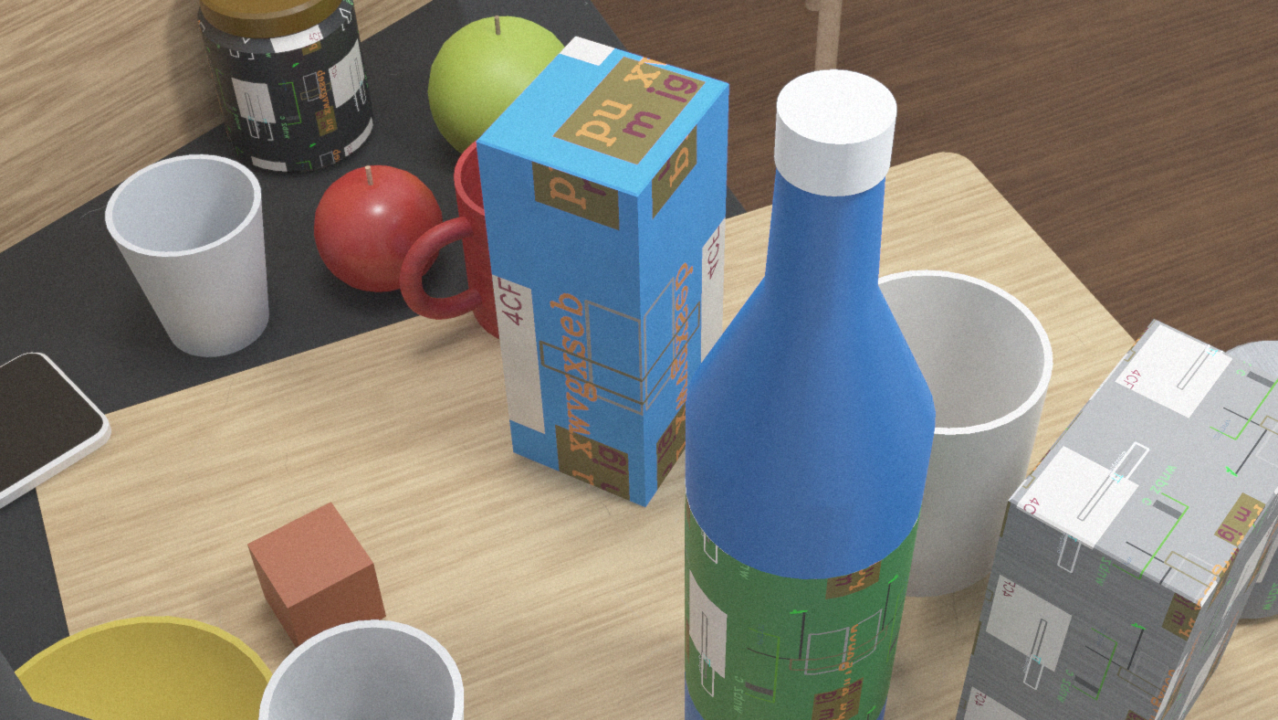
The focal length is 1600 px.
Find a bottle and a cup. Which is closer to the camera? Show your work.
Bottle: pixel (807, 440), depth ≈ 45.3 cm
Cup: pixel (209, 279), depth ≈ 72.1 cm
Compare the depths: 45.3 < 72.1
Closer to the camera: bottle
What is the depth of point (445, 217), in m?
0.831
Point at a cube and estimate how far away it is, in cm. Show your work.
Position in the image: (316, 575)
Edge pixels: (270, 603), (367, 554)
Span in pixels = √((367 - 270)² + (603 - 554)²) = 109 px
True span ≈ 4.3 cm
Depth = focal length × true span / span in pixels = 1600 × 4.3 / 109 = 63.1 cm
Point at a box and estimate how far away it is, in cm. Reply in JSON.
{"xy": [606, 259], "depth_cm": 59.7}
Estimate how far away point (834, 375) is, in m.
0.445
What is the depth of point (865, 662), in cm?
53.4
